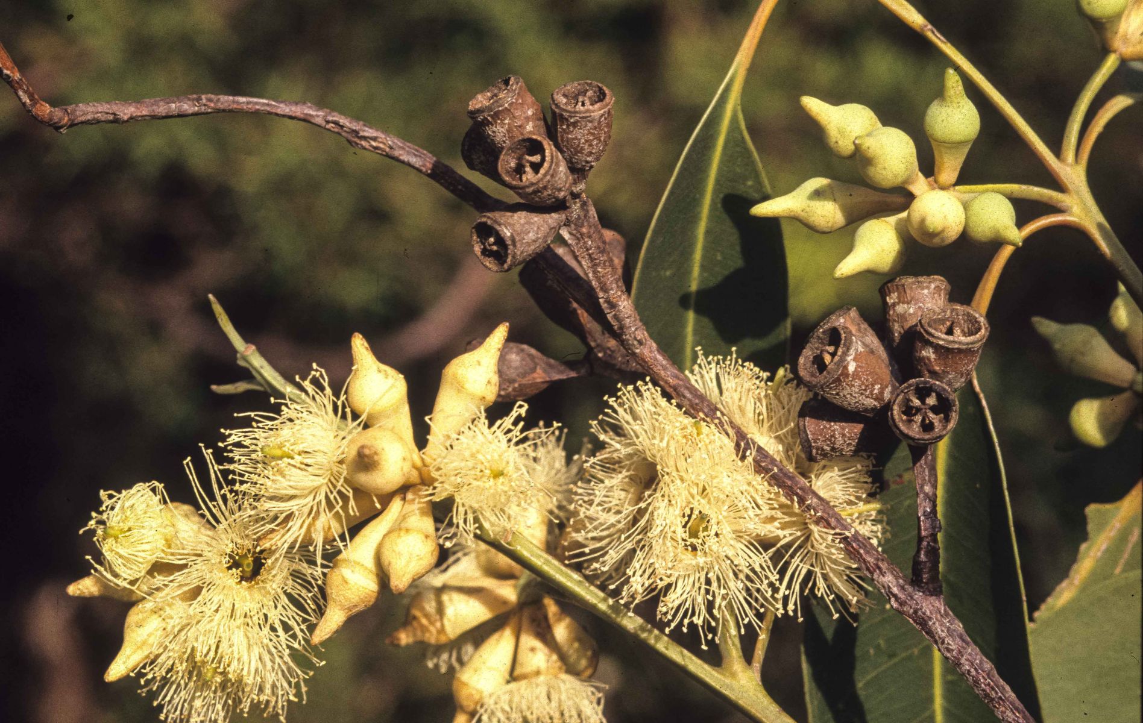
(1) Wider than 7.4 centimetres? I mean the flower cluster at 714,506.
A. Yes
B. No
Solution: B
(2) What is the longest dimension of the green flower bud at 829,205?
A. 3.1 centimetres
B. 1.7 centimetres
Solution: B
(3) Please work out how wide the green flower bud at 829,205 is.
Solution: 0.6 centimetres.
